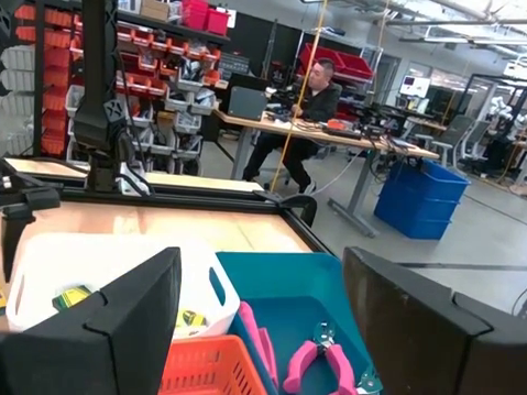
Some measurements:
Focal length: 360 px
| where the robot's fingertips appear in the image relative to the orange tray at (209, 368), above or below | above |
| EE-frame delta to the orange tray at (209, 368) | 3 centimetres to the left / 20 centimetres down / 15 centimetres forward |
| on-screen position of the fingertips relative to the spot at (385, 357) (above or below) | above |
